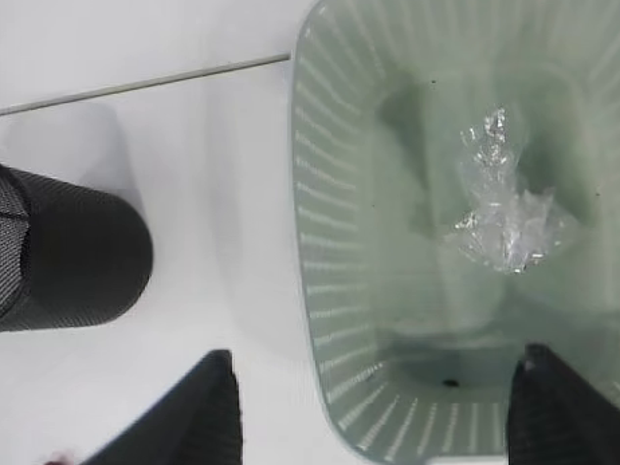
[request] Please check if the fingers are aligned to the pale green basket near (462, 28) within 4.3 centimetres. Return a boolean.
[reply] false
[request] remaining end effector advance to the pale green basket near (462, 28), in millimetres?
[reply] 236 millimetres from the fingertips.
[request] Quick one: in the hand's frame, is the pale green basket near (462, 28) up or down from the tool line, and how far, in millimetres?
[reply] It's 29 millimetres up in the gripper's frame.
